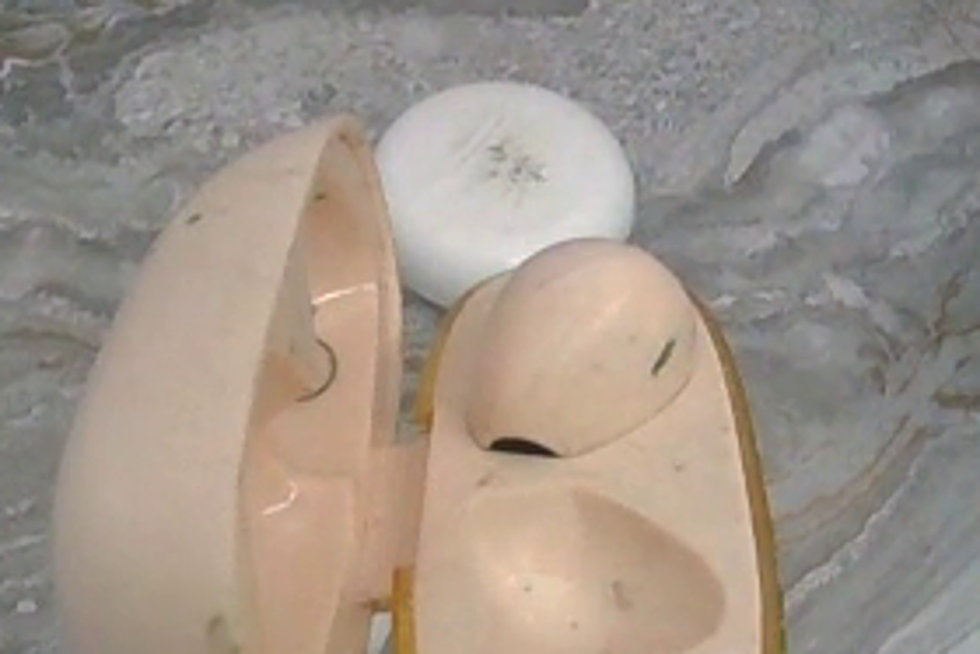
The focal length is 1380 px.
Suppose the white disc doesn't move. Would the lid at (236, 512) have to travel farther from the camera or closer to the camera to reach it?
(1) closer
(2) farther
2
I'm curious, is the earbud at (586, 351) narrower than 24 mm?
(1) No
(2) Yes
2
The earbud: which way does the lid have to move to get there, right or left?
(1) right
(2) left
1
As seen in the frame, should the earbud be carried up or down to reach the white disc?
(1) up
(2) down
1
